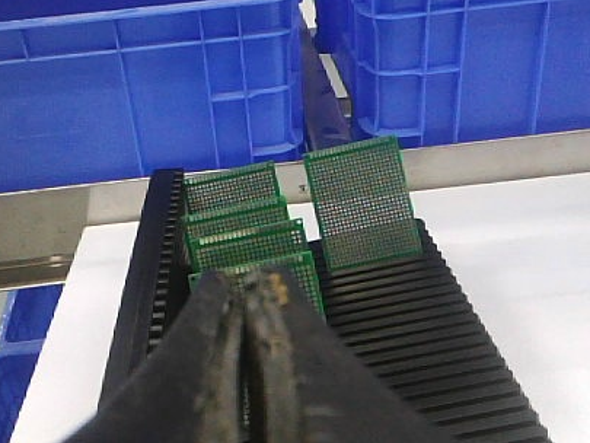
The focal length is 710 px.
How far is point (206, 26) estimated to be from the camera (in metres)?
0.52

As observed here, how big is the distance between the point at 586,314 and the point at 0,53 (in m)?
0.43

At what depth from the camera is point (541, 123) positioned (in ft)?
2.00

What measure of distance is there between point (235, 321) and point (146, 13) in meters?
0.44

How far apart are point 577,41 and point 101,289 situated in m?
0.41

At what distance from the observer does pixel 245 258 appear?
374 mm

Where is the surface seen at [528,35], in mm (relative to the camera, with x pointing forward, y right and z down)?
(560, 180, -144)

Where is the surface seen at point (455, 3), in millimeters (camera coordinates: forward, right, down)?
(535, 120, -163)

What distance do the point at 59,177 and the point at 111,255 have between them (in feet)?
0.31

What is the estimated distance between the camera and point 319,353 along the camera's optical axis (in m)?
0.09

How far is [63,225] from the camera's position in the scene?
0.60 m

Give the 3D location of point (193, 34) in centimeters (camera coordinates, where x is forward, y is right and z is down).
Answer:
(52.2, -7.6, -14.0)

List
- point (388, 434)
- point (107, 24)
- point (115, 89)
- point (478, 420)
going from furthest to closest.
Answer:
1. point (115, 89)
2. point (107, 24)
3. point (478, 420)
4. point (388, 434)

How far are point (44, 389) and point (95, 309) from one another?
78mm

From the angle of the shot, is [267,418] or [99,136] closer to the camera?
[267,418]

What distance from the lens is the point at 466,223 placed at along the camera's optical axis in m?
0.55

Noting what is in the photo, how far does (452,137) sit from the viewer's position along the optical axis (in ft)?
1.99

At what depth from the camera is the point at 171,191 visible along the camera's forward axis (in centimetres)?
42.1

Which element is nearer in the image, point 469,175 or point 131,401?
point 131,401

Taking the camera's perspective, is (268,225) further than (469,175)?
No

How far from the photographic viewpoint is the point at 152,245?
36.7 cm

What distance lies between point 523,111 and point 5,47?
1.362 ft

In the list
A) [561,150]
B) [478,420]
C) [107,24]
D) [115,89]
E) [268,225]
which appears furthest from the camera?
[561,150]
